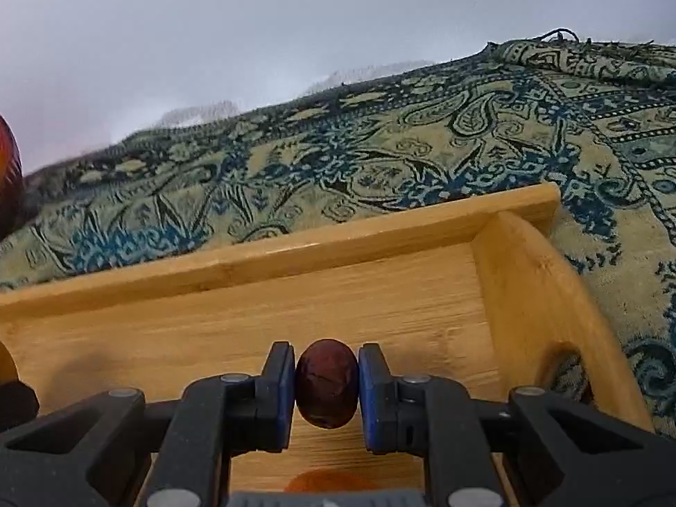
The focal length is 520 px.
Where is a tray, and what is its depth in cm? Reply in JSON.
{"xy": [462, 289], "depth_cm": 21.0}
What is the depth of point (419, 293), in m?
0.216
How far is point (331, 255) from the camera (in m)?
0.237
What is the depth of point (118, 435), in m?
0.073
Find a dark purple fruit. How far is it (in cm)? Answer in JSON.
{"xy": [326, 380], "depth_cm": 12.7}
